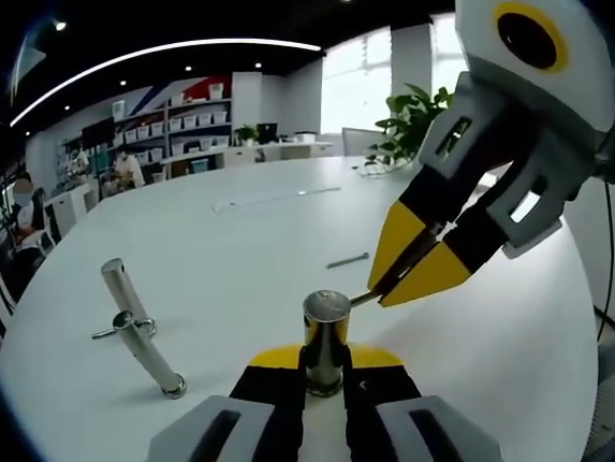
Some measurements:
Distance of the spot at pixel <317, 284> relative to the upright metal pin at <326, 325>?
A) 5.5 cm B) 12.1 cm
B) 12.1 cm
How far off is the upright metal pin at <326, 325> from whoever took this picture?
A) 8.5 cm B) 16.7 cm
A) 8.5 cm
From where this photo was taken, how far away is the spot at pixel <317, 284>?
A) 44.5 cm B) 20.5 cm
B) 20.5 cm
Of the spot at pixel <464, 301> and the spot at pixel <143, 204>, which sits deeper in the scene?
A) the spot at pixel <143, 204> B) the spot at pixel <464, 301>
A) the spot at pixel <143, 204>
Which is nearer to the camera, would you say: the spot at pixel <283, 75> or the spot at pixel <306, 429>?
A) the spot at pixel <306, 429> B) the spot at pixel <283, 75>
A) the spot at pixel <306, 429>
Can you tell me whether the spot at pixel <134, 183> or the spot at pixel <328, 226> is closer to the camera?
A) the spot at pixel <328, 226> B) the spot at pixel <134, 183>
A) the spot at pixel <328, 226>
